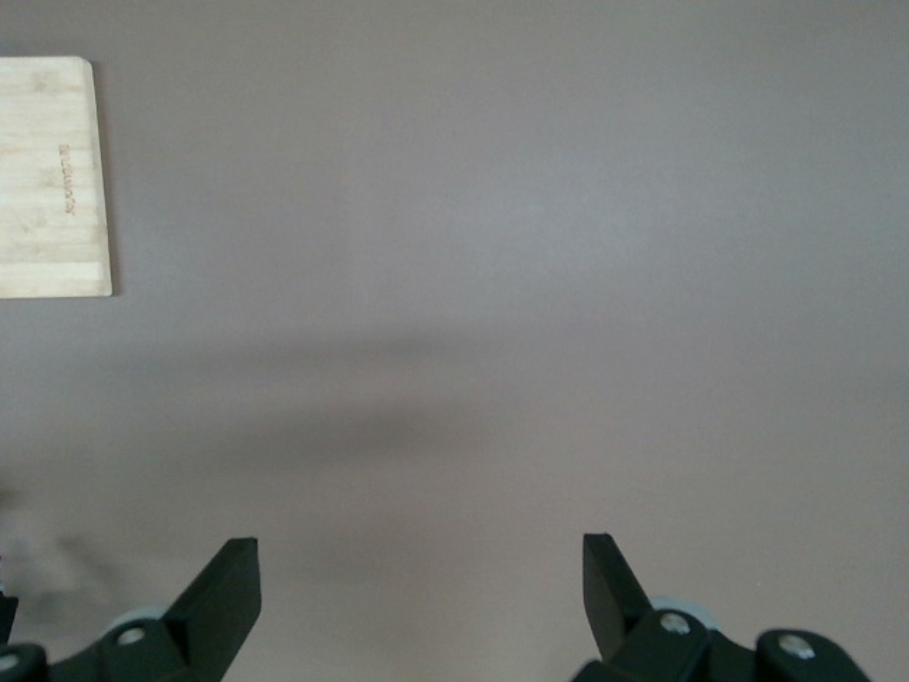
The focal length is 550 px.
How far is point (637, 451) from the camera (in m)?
0.598
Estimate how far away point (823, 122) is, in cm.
55.1
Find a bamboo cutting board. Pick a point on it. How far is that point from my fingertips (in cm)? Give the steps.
Where the fingertips would meet: at (421, 543), depth ≈ 16.4 cm
Bamboo cutting board: at (51, 188), depth ≈ 56.2 cm
Forward = object depth − fingertip depth = 56.2 − 16.4 = 39.8 cm
Right of the fingertips ≈ -40.9 cm
Down from the fingertips ≈ -22.0 cm
Straight-line distance = √(forward² + right² + down²) = √(39.8² + (-40.9)² + (-22.0)²) = 61.2 cm
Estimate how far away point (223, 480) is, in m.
0.614
